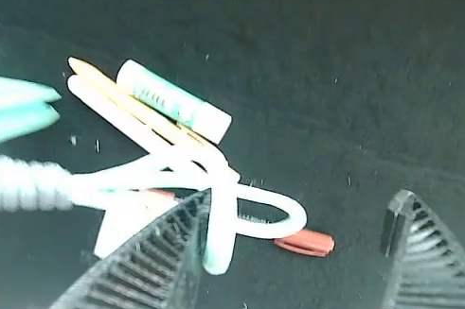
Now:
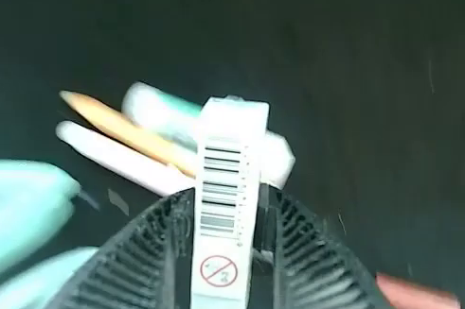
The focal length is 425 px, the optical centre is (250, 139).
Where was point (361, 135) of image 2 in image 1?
[271, 107]
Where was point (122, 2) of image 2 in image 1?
out of view
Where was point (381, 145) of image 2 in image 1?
[285, 115]
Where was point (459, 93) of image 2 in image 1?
[344, 82]
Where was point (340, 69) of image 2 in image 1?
[261, 55]
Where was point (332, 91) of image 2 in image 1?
[253, 71]
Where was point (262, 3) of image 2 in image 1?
out of view
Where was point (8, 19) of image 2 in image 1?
out of view
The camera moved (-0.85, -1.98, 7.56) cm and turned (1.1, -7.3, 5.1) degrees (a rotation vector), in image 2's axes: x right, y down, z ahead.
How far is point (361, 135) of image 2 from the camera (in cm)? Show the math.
In image 1: (271, 107)
Lens distortion: small
Corrected for the turn = (271, 107) rotated by (-1.1, 7.3, -5.1) degrees = (323, 111)
Parallax in x = 323 - 361 = -38 px
Pixels from centre = 323 - 250 = 73 px
Depth = (focal length · move right - pixels from centre · move ahead) / parallax = (425 · (-0.85) - 73 · 7.56) / (-38) = (-361.25 - 551.88) / (-38) = -913.13 / (-38) = 24.0 cm
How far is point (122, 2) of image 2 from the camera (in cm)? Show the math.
In image 1: out of view, so can't triangulate
Estimated depth ≈ 26.7 cm
